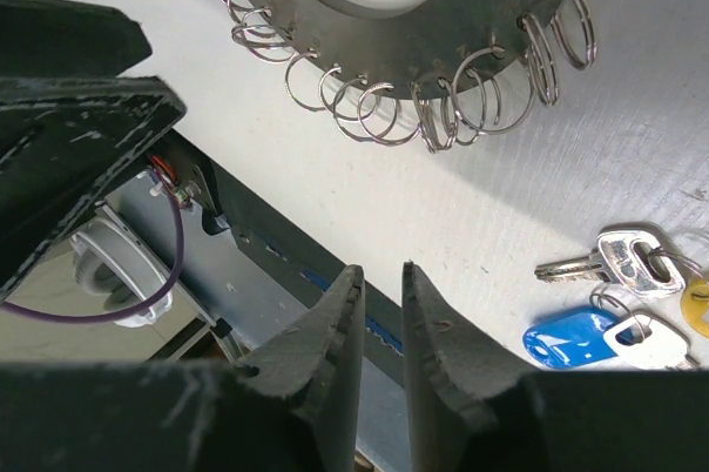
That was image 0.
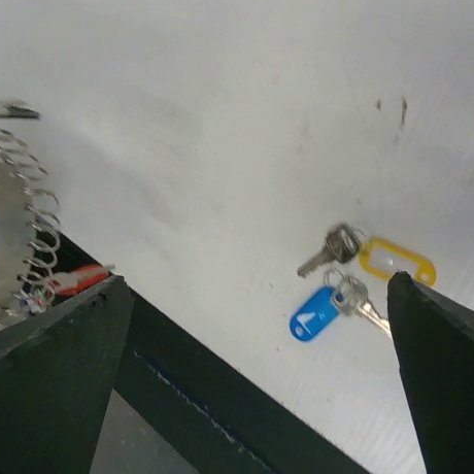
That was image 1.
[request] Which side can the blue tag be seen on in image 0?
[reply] right
